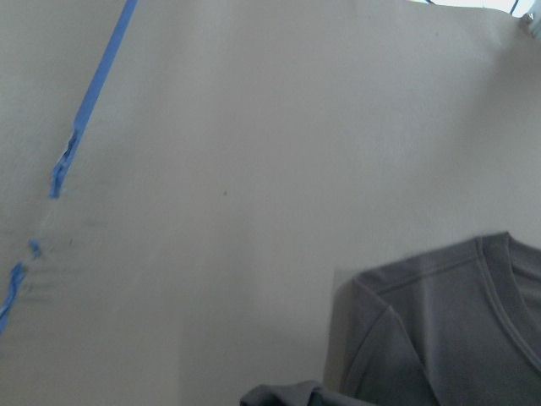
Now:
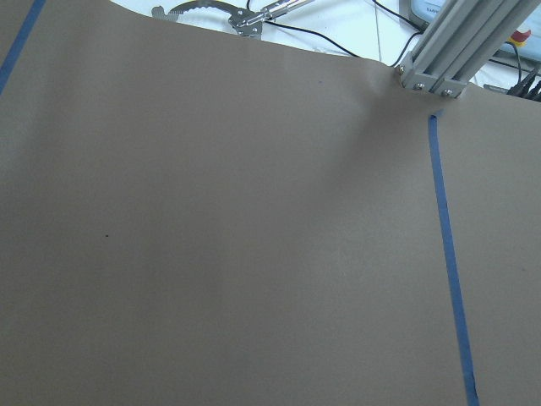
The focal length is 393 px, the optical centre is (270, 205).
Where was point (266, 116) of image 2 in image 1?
[381, 70]
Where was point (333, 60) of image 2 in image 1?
[448, 11]
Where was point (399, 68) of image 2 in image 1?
[527, 16]
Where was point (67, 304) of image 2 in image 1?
[190, 260]
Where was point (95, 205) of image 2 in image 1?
[212, 161]
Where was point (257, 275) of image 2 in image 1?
[385, 237]
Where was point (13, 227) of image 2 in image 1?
[134, 182]
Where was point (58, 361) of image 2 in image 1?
[185, 318]
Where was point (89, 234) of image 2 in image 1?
[207, 191]
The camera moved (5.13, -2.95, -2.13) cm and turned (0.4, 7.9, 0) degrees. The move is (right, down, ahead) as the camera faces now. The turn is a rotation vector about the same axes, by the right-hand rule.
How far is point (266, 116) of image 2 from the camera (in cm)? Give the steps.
Same point in image 1: (381, 70)
Lens distortion: small
Corrected for the turn = (381, 70) rotated by (-0.4, -7.9, 0) degrees = (324, 77)
Parallax in x = 324 − 266 = 58 px
Pixels from centre = 324 − 270 = 54 px
Depth = (focal length × move right − pixels from centre × move ahead) / parallax = (393 × 5.13 − 54 × (-2.13)) / 58 = (2016.09 − (-115.02)) / 58 = 2131.11 / 58 = 36.7 cm
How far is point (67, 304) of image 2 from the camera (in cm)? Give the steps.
Same point in image 1: (190, 260)
Lens distortion: small
Corrected for the turn = (190, 260) rotated by (-0.4, -7.9, 0) degrees = (131, 265)
Parallax in x = 131 − 67 = 64 px
Pixels from centre = 131 − 270 = -139 px
Depth = (focal length × move right − pixels from centre × move ahead) / parallax = (393 × 5.13 − (-139) × (-2.13)) / 64 = (2016.09 − 296.07) / 64 = 1720.02 / 64 = 26.9 cm
